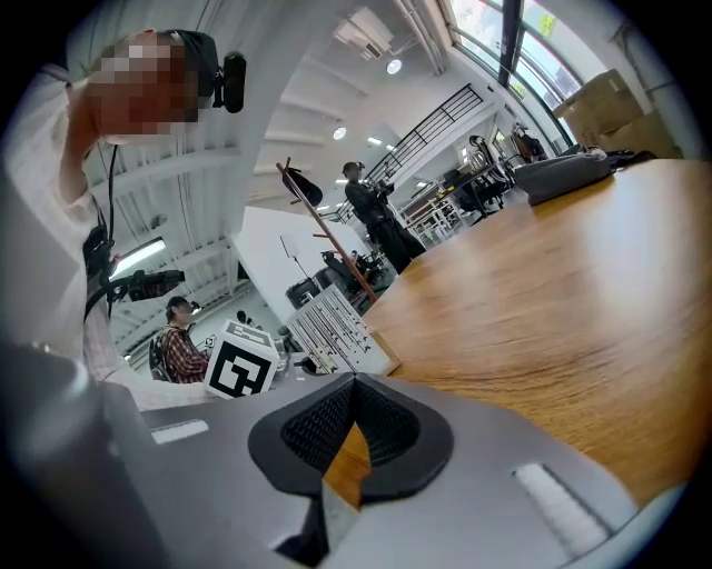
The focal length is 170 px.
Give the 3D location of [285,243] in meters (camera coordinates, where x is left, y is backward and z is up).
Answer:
(1.179, -2.609, 0.700)

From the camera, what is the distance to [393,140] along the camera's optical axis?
15.981ft

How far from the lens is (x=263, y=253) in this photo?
109.49 inches

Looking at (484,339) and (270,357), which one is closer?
(270,357)

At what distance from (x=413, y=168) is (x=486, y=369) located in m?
6.494

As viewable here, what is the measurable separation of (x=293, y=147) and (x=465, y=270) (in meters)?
5.567

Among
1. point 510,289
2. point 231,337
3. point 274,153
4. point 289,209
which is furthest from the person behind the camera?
point 289,209

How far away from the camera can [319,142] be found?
4110 mm

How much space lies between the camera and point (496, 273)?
0.246 metres

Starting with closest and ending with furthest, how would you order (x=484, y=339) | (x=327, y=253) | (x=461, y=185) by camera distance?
(x=484, y=339) < (x=461, y=185) < (x=327, y=253)

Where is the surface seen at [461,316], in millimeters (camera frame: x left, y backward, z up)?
(-155, -224, -45)

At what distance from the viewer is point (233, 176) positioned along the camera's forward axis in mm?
1549

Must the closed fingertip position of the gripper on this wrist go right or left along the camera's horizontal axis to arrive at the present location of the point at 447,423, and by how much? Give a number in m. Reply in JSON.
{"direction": "right", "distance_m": 0.040}

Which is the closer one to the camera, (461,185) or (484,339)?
(484,339)

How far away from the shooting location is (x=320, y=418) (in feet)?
0.210

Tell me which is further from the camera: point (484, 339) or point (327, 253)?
point (327, 253)

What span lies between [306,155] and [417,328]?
5.836m

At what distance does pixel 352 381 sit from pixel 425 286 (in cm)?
39.5

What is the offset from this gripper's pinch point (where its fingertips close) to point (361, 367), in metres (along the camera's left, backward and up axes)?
(-0.013, -0.105, -0.056)

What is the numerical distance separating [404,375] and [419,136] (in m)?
6.639

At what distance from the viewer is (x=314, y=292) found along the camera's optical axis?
2842mm

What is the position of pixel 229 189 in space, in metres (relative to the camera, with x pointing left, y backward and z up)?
(1.681, -1.727, 1.284)

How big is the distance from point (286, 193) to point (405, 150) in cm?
427.5

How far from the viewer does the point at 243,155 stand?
1339 mm

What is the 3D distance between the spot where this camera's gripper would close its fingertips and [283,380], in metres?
0.095

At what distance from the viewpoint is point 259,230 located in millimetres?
2929

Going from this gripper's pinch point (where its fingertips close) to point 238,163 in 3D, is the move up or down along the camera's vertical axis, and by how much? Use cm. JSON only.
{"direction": "up", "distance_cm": 143.5}
